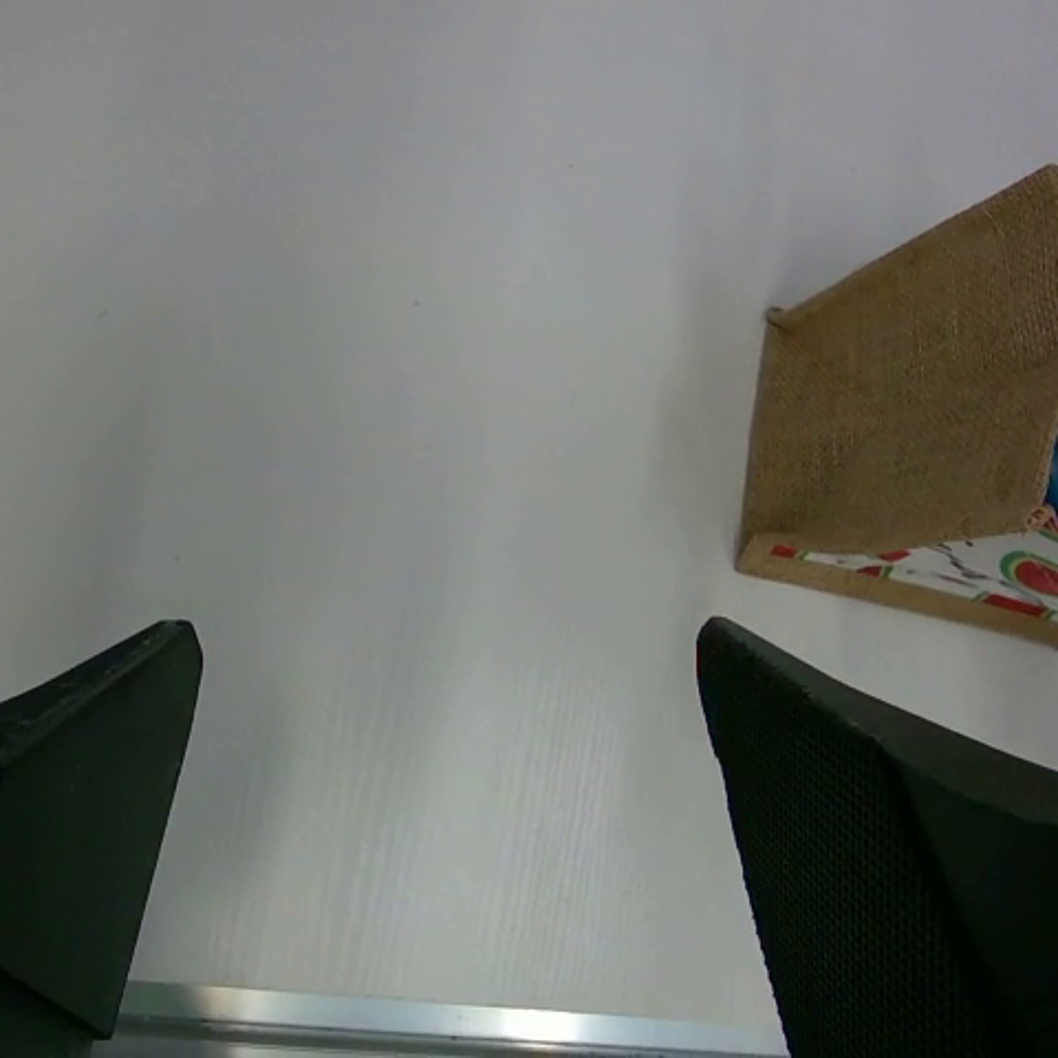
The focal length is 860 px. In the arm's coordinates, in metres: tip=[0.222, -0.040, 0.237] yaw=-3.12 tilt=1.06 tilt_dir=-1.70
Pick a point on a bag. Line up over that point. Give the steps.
Bag: pixel (915, 384)
Where the gripper would land: (308, 665)
Offset right in the image ≈ 0.240 m
Offset up in the image ≈ 0.115 m
Image right, in the arm's axes = (cos(yaw), sin(yaw)) = (cos(-3.12), sin(-3.12)) = (-1.000, -0.022)
Image up, in the arm's axes = (-sin(yaw), cos(yaw)) = (0.022, -1.000)
Move = offset right × image right + offset up × image up = 0.240 × (-1.000, -0.022) + 0.115 × (0.022, -1.000) = (-0.237, -0.120) m
New position = tip + move = (0.222, -0.040) + (-0.237, -0.120) = (-0.015, -0.160) m
Distance to move = √((-0.237)² + (-0.120)²) = 0.266 m
Lined up before the move (within 0.02 m)? 0.266 ≥ 0.02, so no
